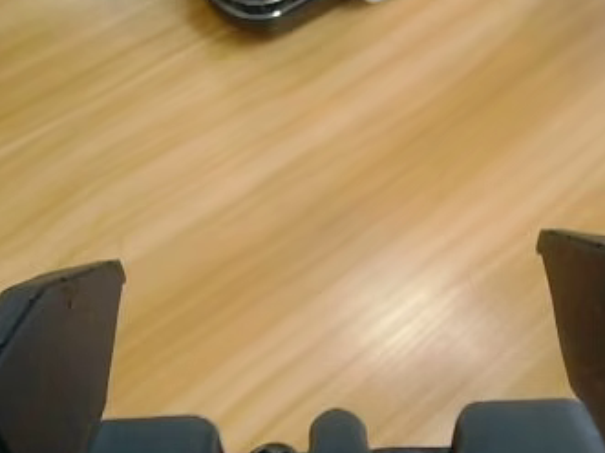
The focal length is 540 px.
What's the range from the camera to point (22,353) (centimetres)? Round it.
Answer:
8cm.
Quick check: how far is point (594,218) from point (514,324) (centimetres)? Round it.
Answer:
10cm.
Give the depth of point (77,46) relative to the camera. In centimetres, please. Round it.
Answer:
34cm.
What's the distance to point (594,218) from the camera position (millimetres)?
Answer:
355mm.
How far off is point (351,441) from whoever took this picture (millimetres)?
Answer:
56mm.
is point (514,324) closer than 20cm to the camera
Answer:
No.
